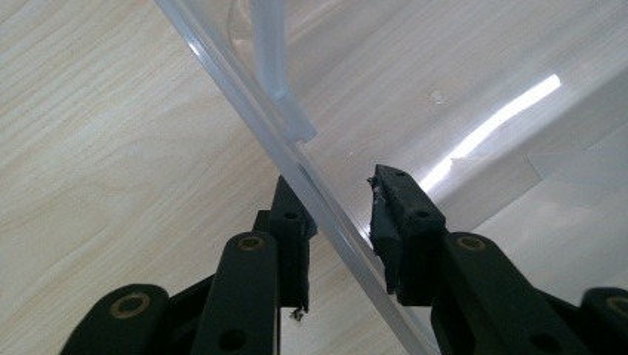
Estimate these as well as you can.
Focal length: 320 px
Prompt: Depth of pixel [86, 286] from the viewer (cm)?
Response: about 17.6 centimeters

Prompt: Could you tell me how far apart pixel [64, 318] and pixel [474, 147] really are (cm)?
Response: about 24.4 centimeters

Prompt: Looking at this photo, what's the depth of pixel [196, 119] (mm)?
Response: about 172 millimeters

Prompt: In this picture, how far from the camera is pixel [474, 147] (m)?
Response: about 0.170 meters

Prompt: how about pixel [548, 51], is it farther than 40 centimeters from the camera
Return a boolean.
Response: false

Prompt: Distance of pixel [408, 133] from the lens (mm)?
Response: about 170 millimeters

